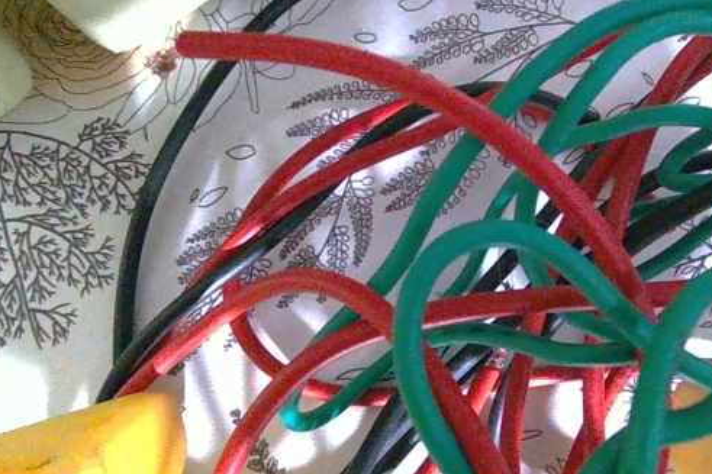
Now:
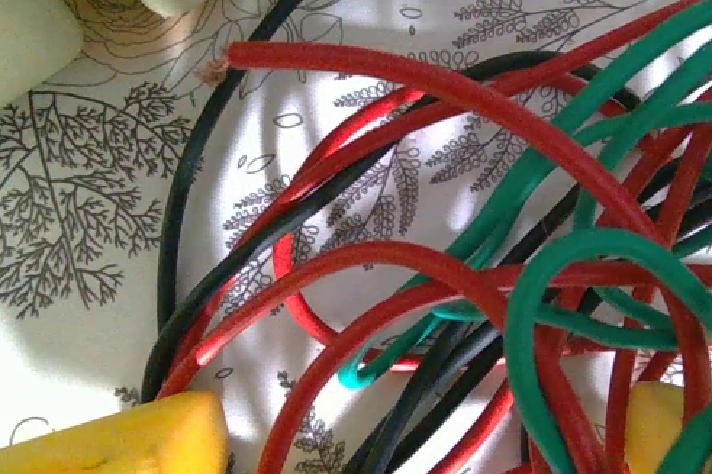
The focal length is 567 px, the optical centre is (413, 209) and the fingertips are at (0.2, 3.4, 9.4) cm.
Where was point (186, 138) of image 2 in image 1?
[140, 173]
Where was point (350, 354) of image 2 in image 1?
[297, 385]
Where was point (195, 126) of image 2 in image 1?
[152, 161]
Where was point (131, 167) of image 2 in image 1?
[84, 204]
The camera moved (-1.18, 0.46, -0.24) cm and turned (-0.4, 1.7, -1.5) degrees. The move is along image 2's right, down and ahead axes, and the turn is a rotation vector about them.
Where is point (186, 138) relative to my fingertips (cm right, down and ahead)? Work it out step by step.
Same point in image 1: (140, 173)
Lens distortion: small
With the camera's turn undone = (140, 173) rotated by (0.4, -1.7, 1.5) degrees = (120, 161)
Disparity in x = 120 − 186 = -66 px
Pixels from centre = 120 − 413 = -293 px
Depth = (focal length × move right − pixels from centre × move ahead) / disparity = (567 × (-1.18) − (-293) × (-0.24)) / (-66) = (-669.06 − 70.32) / (-66) = -739.38 / (-66) = 11.2 cm
Right of the camera = (x − centre x) × depth / focal length = (186 − 413) × 11.2 / 567 = -4.5 cm
Down from the camera = (y − centre y) × depth / focal length = (138 − 209) × 11.2 / 567 = -1.4 cm
From the fingertips = (right, down, depth) − fingertips = (-4.5, -1.4, 11.2) − (0.2, 3.4, 9.4) = (-4.7, -4.8, 1.8) cm
Between the fingers? no
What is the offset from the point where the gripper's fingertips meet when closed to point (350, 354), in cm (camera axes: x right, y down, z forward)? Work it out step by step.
Same point in image 1: (297, 385)
Lens distortion: small
With the camera's turn undone = (297, 385) rotated by (0.4, -1.7, 1.5) degrees = (275, 378)
Disparity in x = 275 − 350 = -75 px
Pixels from centre = 275 − 413 = -138 px
Depth = (focal length × move right − pixels from centre × move ahead) / disparity = (567 × (-1.18) − (-138) × (-0.24)) / (-75) = (-669.06 − 33.12) / (-75) = -702.18 / (-75) = 9.4 cm
Right of the camera = (x − centre x) × depth / focal length = (350 − 413) × 9.4 / 567 = -1.0 cm
Down from the camera = (y − centre y) × depth / focal length = (354 − 209) × 9.4 / 567 = 2.4 cm
From the fingertips = (right, down, depth) − fingertips = (-1.0, 2.4, 9.4) − (0.2, 3.4, 9.4) = (-1.2, -1.0, 0.0) cm
Between the fingers? yes
